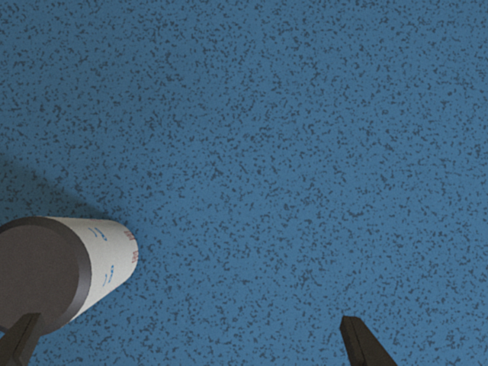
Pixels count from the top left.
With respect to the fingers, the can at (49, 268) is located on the left.
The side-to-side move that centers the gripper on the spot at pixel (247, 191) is 1.2 inches to the right.
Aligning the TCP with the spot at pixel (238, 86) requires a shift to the right.
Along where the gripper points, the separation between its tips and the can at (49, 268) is 1.6 inches.
